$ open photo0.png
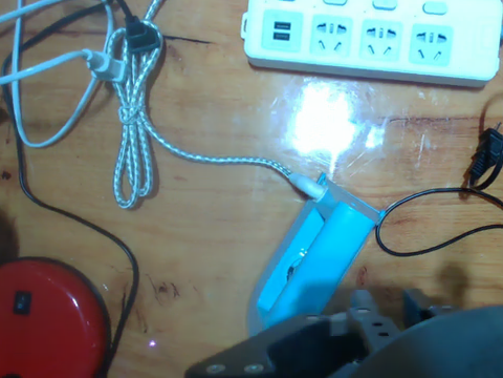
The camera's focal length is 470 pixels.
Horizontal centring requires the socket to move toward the left.
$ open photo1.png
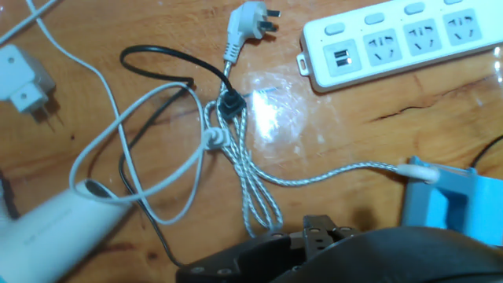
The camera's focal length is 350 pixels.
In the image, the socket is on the right.
